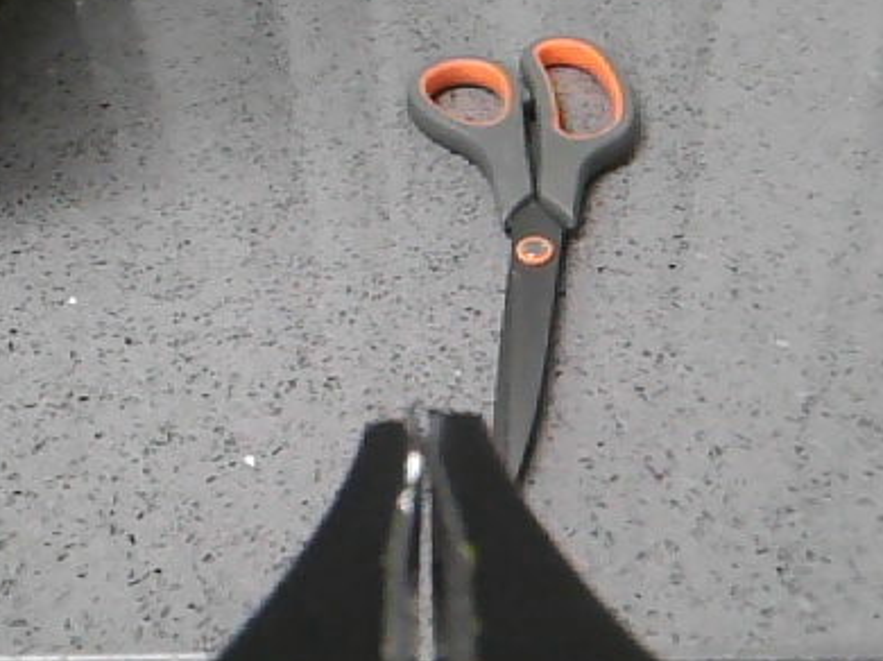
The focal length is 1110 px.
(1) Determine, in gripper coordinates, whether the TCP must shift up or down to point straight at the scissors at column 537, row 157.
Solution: Shift down.
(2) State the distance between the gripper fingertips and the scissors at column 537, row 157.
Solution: I'd put it at 25.3 cm.
